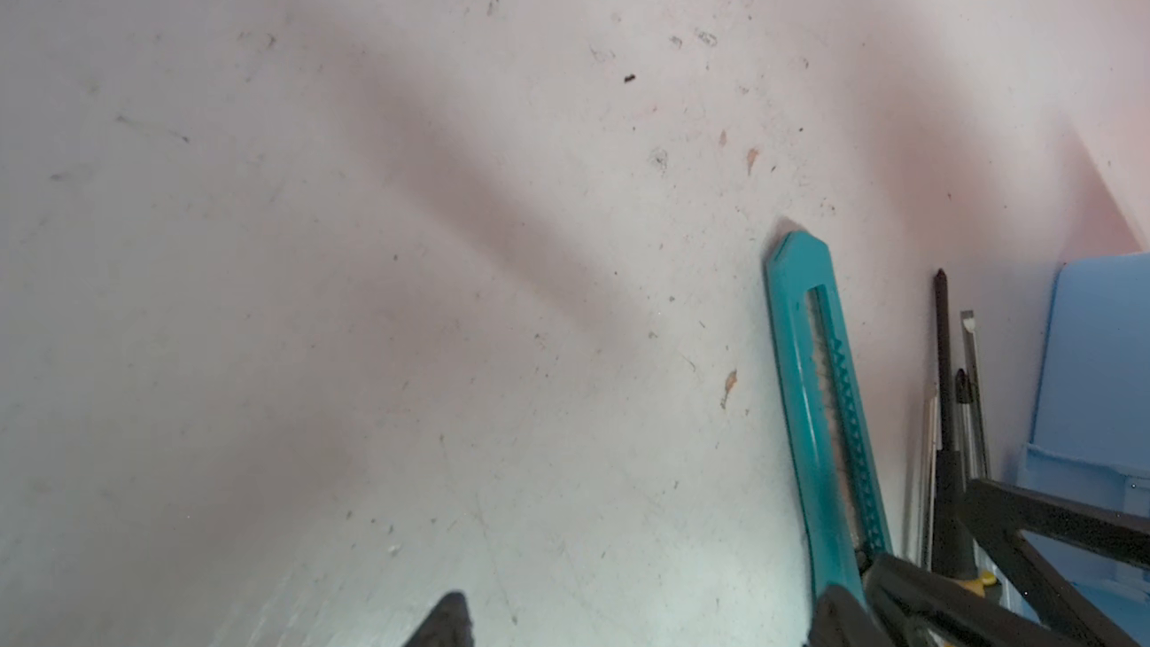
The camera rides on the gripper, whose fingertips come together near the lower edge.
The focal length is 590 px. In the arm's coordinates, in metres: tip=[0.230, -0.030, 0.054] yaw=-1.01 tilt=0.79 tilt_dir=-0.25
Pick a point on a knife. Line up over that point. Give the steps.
Knife: pixel (830, 430)
Spot straight below the gripper: (506, 542)
Offset right in the picture ≈ 0.105 m
Offset up in the picture ≈ 0.013 m
Picture right, in the arm's axes = (cos(yaw), sin(yaw)) = (cos(-1.01), sin(-1.01)) = (0.532, -0.847)
Picture up, in the arm's axes = (-sin(yaw), cos(yaw)) = (0.847, 0.532)
Move = offset right × picture right + offset up × picture up = 0.105 × (0.532, -0.847) + 0.013 × (0.847, 0.532) = (0.067, -0.082) m
Target = tip + move = (0.230, -0.030) + (0.067, -0.082) = (0.297, -0.112) m
Length of the move = √(0.067² + (-0.082)²) = 0.106 m
Lined up already (within 0.02 m)? 0.106 ≥ 0.02, so no
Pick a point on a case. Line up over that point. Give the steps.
Case: pixel (1145, 412)
Spot straight below the gripper: (506, 542)
Offset right in the picture ≈ 0.268 m
Offset up in the picture ≈ 0.008 m
Picture right, in the arm's axes = (cos(yaw), sin(yaw)) = (cos(-1.01), sin(-1.01)) = (0.532, -0.847)
Picture up, in the arm's axes = (-sin(yaw), cos(yaw)) = (0.847, 0.532)
Move = offset right × picture right + offset up × picture up = 0.268 × (0.532, -0.847) + 0.008 × (0.847, 0.532) = (0.149, -0.223) m
Target = tip + move = (0.230, -0.030) + (0.149, -0.223) = (0.379, -0.253) m
Length of the move = √(0.149² + (-0.223)²) = 0.268 m
Lined up already (within 0.02 m)? 0.268 ≥ 0.02, so no
